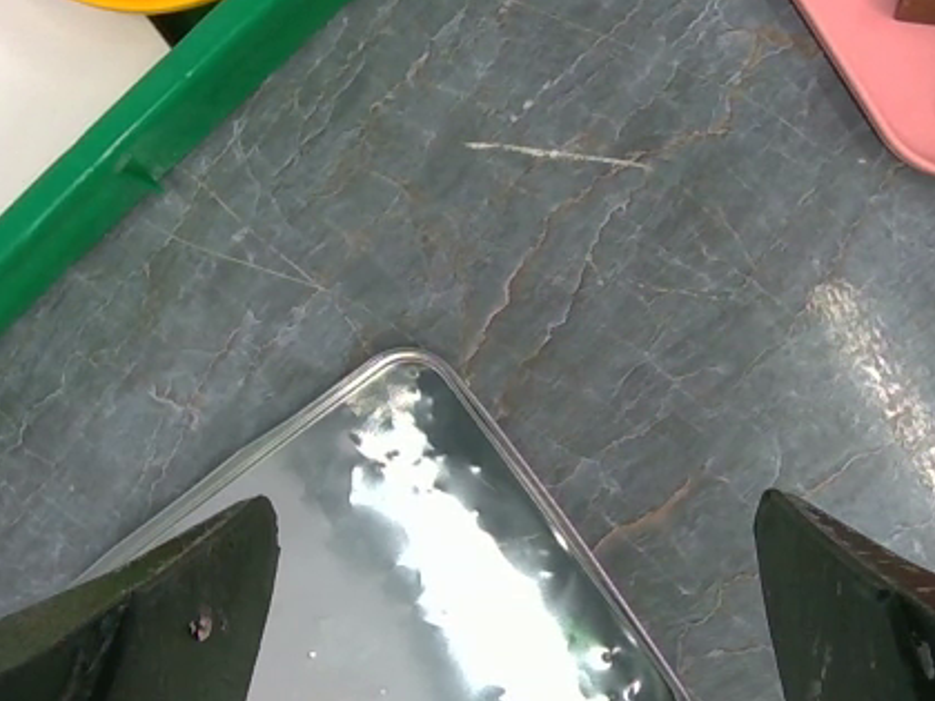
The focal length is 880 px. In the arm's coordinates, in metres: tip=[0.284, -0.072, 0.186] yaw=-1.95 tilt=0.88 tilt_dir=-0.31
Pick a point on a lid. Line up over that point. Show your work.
Lid: pixel (446, 648)
Spot straight below the gripper: (562, 452)
Offset right in the image ≈ -0.044 m
Offset up in the image ≈ -0.073 m
Image right, in the arm's axes = (cos(yaw), sin(yaw)) = (cos(-1.95), sin(-1.95)) = (-0.370, -0.929)
Image up, in the arm's axes = (-sin(yaw), cos(yaw)) = (0.929, -0.370)
Move = offset right * image right + offset up * image up = -0.044 * (-0.370, -0.929) + (-0.073) * (0.929, -0.370) = (-0.052, 0.068) m
New position = tip + move = (0.284, -0.072) + (-0.052, 0.068) = (0.232, -0.004) m
Distance to move = sqrt((-0.052)^2 + 0.068^2) = 0.086 m
Lined up already (within 0.02 m)? 0.086 >= 0.02, so no
